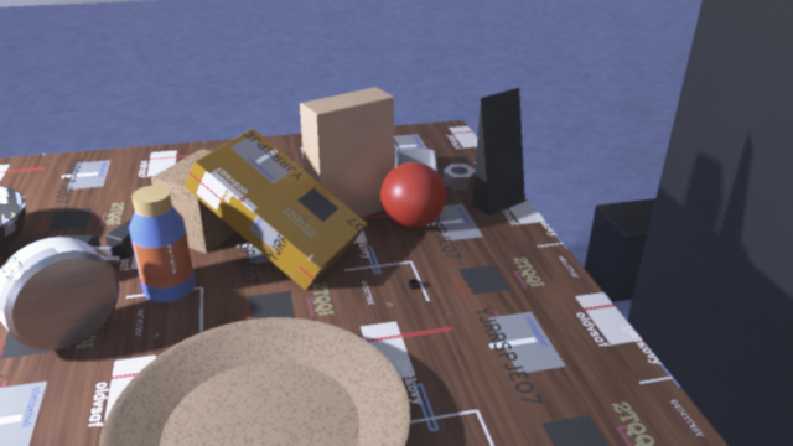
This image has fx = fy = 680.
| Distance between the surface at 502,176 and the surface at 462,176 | 2.3 in |
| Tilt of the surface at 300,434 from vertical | 90 degrees |
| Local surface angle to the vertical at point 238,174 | 59 degrees |
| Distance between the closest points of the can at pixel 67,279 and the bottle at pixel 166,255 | 1.0 in |
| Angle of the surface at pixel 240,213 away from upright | 0 degrees |
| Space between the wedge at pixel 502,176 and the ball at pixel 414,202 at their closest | 1.7 in |
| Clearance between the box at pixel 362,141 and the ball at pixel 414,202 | 0.2 in |
